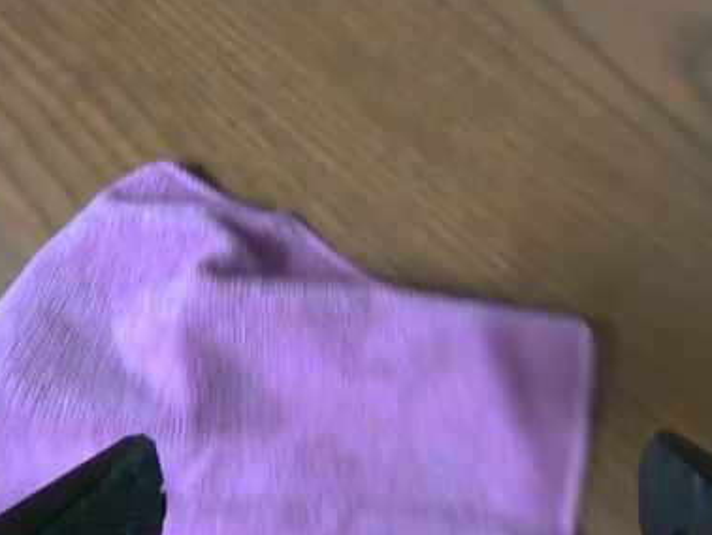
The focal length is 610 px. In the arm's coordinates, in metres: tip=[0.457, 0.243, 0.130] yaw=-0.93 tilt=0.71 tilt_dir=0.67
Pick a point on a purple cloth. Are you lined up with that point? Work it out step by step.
Purple cloth: pixel (356, 407)
Where the gripper would land if it went straight down: (403, 453)
Gap right in the image ~ -0.017 m
Gap up in the image ~ 0.016 m
Image right, in the arm's axes = (cos(yaw), sin(yaw)) = (cos(-0.93), sin(-0.93)) = (0.598, -0.802)
Image up, in the arm's axes = (-sin(yaw), cos(yaw)) = (0.802, 0.598)
Move = gap right * image right + gap up * image up = -0.017 * (0.598, -0.802) + 0.016 * (0.802, 0.598) = (0.003, 0.023) m
New position = tip + move = (0.457, 0.243) + (0.003, 0.023) = (0.460, 0.266) m
Length of the move = sqrt(0.003**2 + 0.023**2) = 0.023 m
Lined up (within 0.02 m)? 0.023 >= 0.02, so no
